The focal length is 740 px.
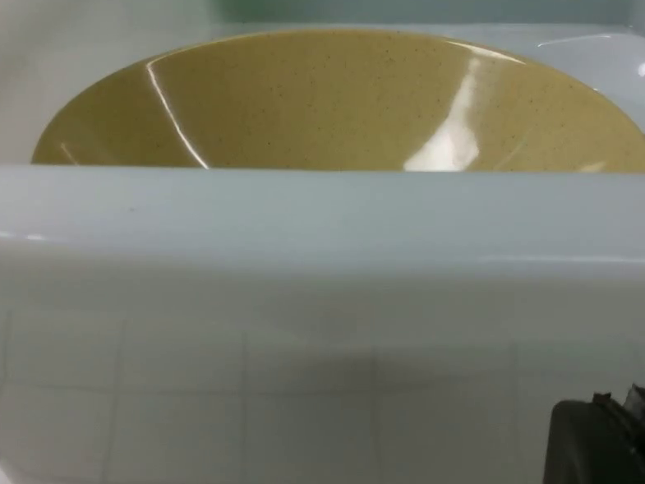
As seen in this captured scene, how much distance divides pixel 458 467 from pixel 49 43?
215mm

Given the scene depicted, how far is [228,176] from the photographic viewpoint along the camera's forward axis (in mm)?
148

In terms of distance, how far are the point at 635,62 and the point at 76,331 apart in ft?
1.384

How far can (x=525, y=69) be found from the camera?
0.333 metres

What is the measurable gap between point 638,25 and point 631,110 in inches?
6.46

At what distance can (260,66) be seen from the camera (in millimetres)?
348

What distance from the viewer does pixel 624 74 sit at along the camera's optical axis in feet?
1.571

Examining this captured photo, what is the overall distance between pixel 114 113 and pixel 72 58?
0.034 metres

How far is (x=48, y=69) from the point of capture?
28.8 cm

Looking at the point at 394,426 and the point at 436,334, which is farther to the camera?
the point at 394,426

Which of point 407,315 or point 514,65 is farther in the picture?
point 514,65

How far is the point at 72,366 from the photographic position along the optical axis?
18.5cm

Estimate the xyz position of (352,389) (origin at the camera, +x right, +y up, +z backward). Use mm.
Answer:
(7, -37, -184)

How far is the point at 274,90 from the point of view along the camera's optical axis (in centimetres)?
34.9

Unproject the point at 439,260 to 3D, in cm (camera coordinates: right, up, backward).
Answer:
(2.0, -0.3, -12.9)

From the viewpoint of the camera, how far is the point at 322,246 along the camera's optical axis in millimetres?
131

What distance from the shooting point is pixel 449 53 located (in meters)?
0.350

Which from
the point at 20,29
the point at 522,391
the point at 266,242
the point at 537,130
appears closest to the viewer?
the point at 266,242

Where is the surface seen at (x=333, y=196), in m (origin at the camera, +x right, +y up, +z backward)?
(0.002, 0.009, -0.142)

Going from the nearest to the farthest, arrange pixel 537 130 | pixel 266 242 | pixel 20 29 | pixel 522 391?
1. pixel 266 242
2. pixel 522 391
3. pixel 20 29
4. pixel 537 130

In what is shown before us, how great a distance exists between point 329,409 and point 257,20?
1.519 feet

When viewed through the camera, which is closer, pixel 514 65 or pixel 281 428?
pixel 281 428
